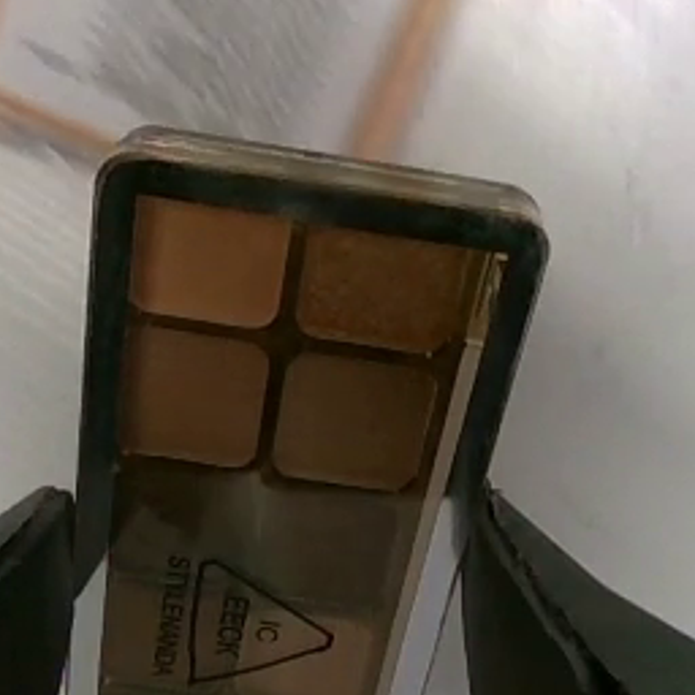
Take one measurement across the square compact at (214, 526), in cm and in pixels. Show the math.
Actual span ≈ 5.1 cm
Opposite edges: (80, 505), (458, 565)
Span in pixels = √((458 − 80)² + (565 − 505)²) = 383 px
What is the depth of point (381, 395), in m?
0.132
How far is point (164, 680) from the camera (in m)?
0.153
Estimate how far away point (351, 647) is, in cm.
15.0
